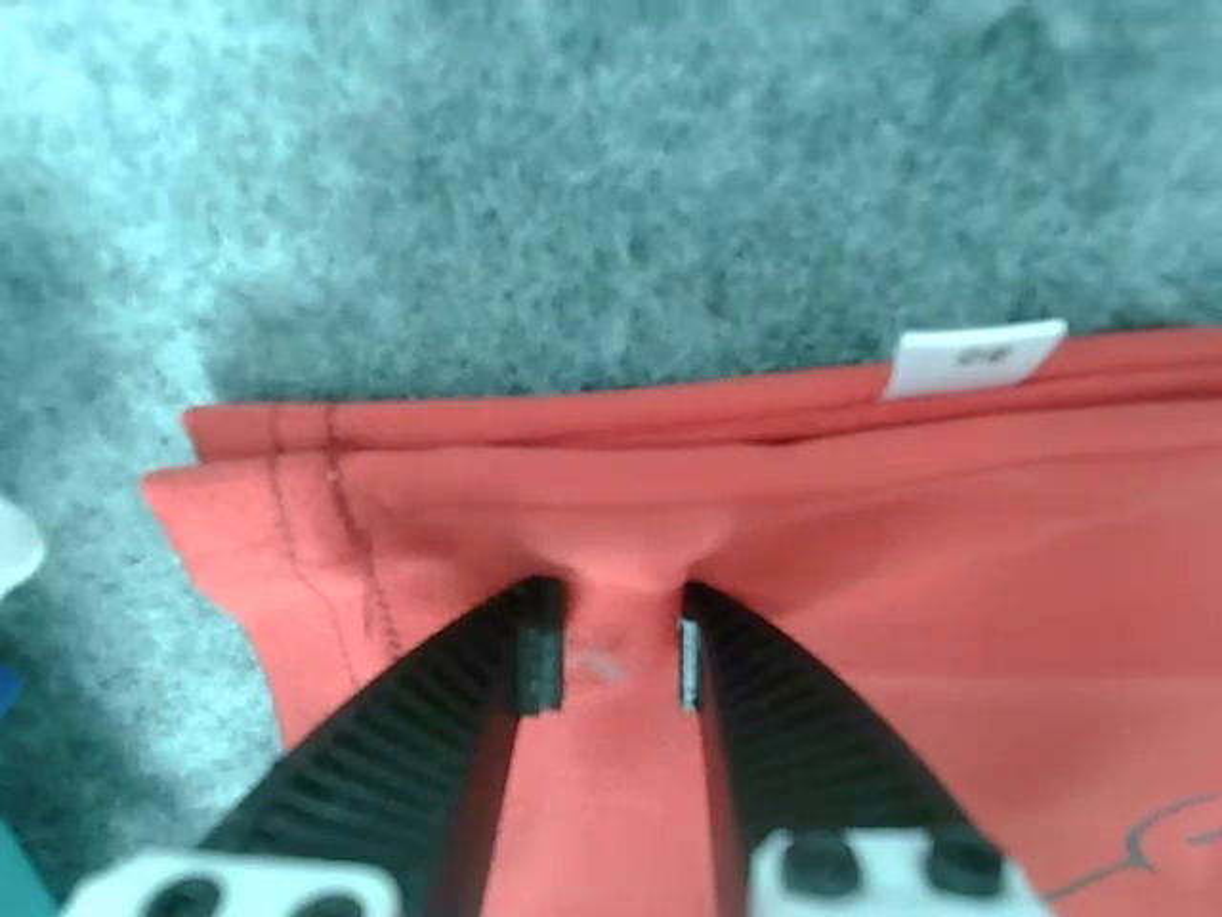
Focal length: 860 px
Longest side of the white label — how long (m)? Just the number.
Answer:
0.020
